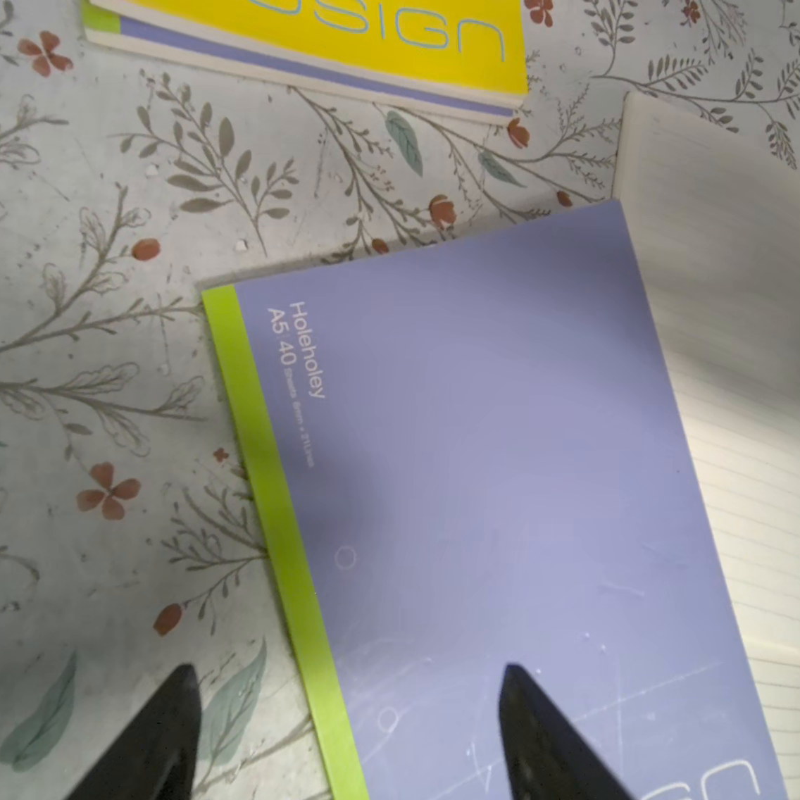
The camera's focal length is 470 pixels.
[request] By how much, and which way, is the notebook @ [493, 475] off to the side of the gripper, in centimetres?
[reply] 5.0 cm right, approximately.
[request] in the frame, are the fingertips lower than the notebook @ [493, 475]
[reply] Yes.
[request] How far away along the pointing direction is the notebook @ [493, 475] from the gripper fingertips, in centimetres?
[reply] Still 7.7 cm.
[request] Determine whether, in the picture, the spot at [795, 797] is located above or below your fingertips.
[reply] In the picture, the spot at [795, 797] is below the fingertips.
